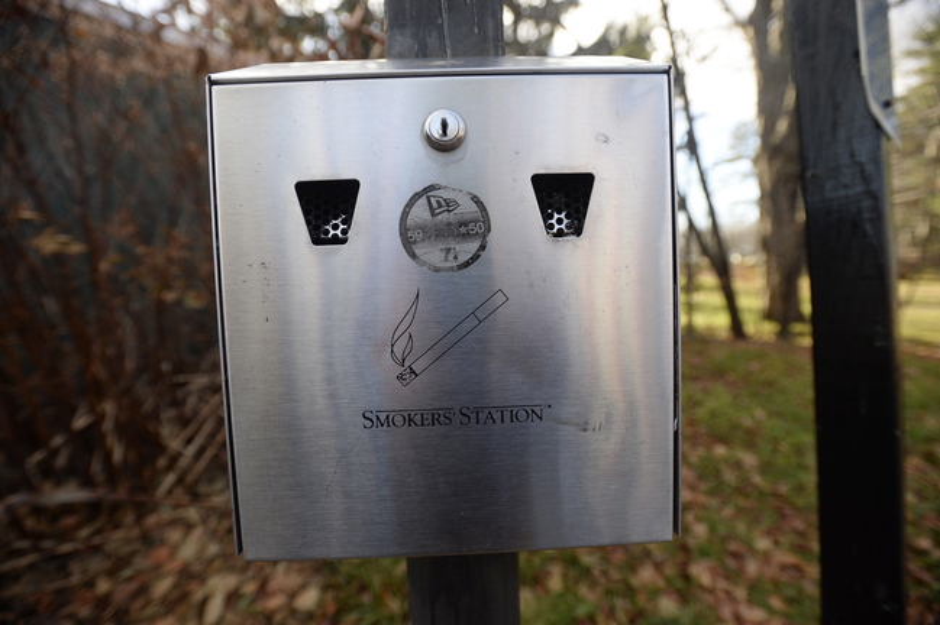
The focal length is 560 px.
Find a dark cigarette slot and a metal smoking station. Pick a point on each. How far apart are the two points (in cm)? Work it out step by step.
Dark cigarette slot: pixel (328, 209), depth ~ 30.3 cm
Metal smoking station: pixel (448, 305), depth ~ 28.9 cm
Offset in the image plane ~ 8.5 cm
Depth offset = 30.3 - 28.9 = 1.4 cm
Total distance = sqrt(offset in the image plane**2 + depth offset**2) = sqrt(8.5**2 + 1.4**2) = 8.6 cm
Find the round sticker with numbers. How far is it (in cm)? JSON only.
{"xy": [443, 227], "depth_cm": 28.5}
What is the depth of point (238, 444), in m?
0.293
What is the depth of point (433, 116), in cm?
27.9
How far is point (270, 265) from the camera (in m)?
0.287
